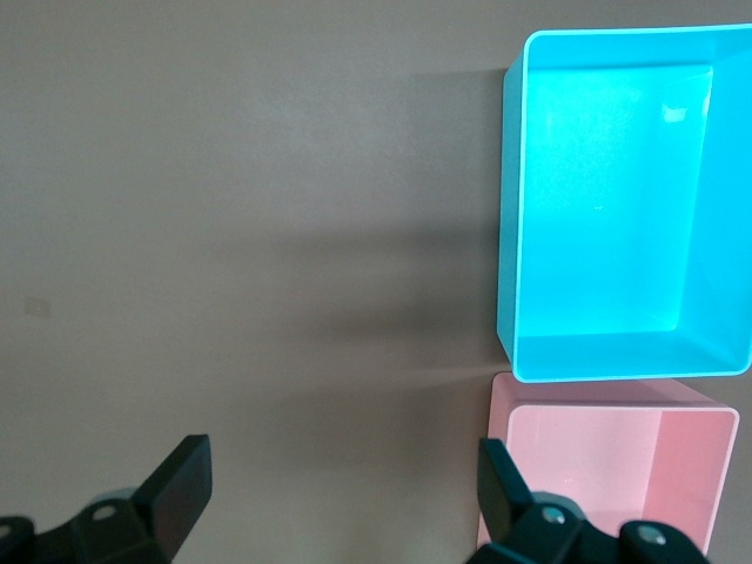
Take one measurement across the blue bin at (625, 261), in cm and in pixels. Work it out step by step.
Real span ≈ 33.0 cm
Edge pixels: (624, 29), (624, 378)
Span in pixels = 378 - 29 = 349 px
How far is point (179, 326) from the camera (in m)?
0.54
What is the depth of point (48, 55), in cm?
47.3
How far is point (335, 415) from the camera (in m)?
0.57
